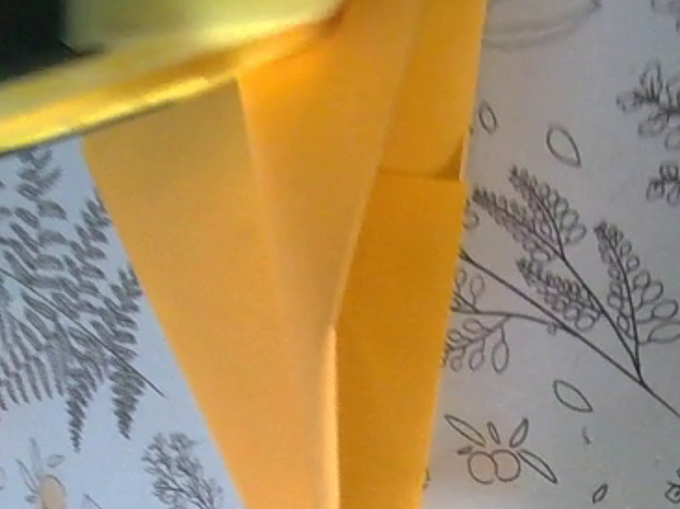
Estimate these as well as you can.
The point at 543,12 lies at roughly 4 inches from the camera.
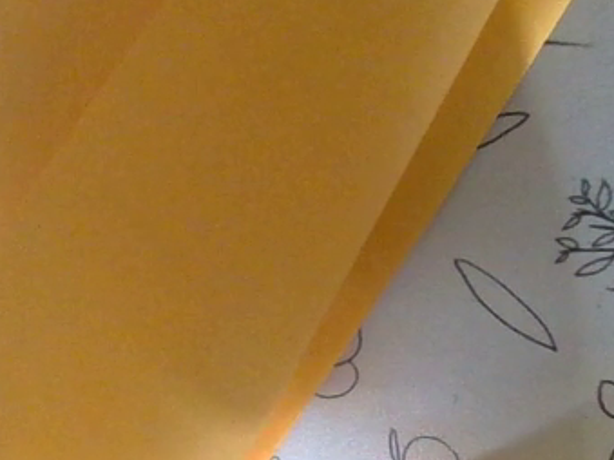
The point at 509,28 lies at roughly 3 inches from the camera.
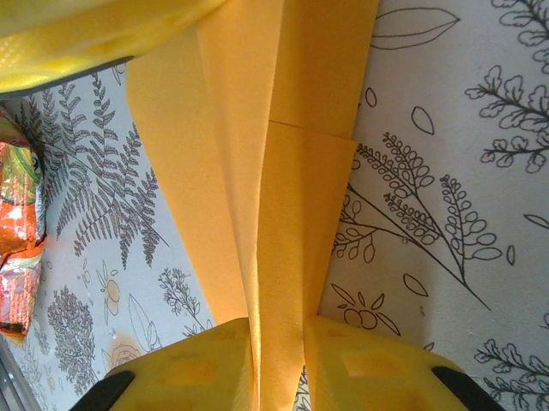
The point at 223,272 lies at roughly 4 inches from the camera.
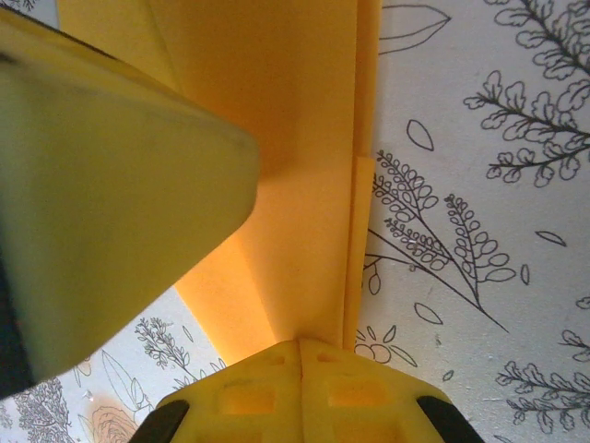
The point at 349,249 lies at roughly 3 inches from the camera.
